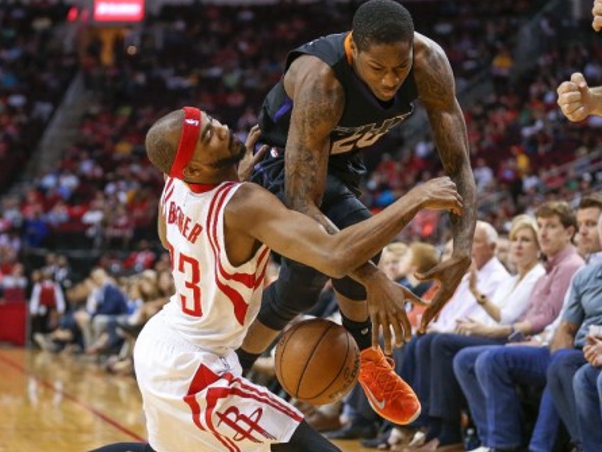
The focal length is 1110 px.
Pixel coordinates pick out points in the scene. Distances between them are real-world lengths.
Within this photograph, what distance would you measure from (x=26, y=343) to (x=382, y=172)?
26.6 feet

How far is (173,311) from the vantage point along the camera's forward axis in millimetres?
4496

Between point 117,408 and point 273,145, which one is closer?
point 273,145

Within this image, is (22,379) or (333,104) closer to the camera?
(333,104)

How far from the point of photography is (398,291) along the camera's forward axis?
4268mm

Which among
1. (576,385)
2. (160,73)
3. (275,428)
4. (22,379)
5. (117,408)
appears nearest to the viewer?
(275,428)

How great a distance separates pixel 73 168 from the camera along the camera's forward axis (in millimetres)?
27645

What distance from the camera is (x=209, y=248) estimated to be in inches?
170

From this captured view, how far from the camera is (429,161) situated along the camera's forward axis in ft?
76.0

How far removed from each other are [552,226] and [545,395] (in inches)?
47.9

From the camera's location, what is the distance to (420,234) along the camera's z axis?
49.3ft

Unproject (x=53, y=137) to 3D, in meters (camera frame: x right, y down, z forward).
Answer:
(-6.61, -2.37, 29.61)

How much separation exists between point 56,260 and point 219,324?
16.8 m

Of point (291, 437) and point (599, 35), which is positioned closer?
point (291, 437)

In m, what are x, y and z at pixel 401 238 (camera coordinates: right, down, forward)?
(1.40, 0.18, 15.61)

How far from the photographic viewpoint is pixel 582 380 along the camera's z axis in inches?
244

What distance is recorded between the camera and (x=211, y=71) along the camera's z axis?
31463 millimetres

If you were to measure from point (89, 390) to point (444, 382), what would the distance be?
5.75 metres

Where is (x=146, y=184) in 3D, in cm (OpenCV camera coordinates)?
(-351, -94, 2531)

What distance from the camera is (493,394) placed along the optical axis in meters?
6.86

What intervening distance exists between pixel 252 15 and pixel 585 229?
27.0 metres

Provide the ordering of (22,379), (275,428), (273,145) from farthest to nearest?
(22,379), (273,145), (275,428)

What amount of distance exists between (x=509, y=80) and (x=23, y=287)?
12.1 metres
